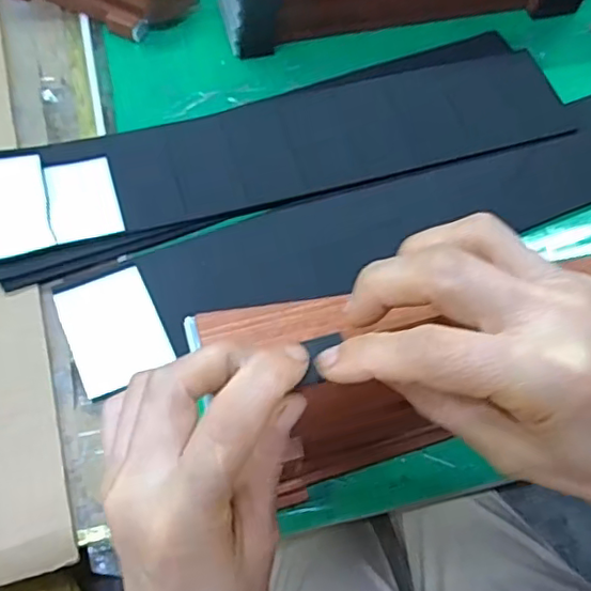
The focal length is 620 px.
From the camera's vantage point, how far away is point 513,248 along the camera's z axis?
7.89 inches

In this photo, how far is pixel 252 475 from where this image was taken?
20.8 centimetres

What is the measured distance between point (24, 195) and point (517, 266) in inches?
15.47

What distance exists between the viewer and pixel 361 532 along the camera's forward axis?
586 millimetres

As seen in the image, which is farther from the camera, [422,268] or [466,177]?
[466,177]

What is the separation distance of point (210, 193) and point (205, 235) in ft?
0.116

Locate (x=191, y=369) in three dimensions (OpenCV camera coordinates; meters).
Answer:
(-0.035, 0.025, 0.208)

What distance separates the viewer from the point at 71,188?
1.566 ft

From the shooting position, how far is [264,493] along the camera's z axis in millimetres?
209

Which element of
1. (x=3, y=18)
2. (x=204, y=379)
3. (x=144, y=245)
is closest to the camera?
(x=204, y=379)

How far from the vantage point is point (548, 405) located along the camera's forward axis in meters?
0.174

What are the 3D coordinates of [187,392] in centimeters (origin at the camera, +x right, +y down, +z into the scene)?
(-3.6, 3.2, 20.3)

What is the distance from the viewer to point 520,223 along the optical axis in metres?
0.511

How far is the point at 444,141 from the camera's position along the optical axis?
519mm

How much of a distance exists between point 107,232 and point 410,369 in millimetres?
339

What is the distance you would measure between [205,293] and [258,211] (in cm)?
8.5

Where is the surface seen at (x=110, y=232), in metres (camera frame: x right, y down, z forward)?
(-0.140, -0.047, 0.466)

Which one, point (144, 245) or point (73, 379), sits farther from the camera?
point (144, 245)

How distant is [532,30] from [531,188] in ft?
0.689

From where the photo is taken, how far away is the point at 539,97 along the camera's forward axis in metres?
0.556

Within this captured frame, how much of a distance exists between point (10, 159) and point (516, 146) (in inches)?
16.28

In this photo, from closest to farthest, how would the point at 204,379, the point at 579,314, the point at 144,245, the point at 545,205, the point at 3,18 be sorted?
the point at 579,314 < the point at 204,379 < the point at 144,245 < the point at 545,205 < the point at 3,18

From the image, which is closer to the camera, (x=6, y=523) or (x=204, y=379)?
(x=204, y=379)
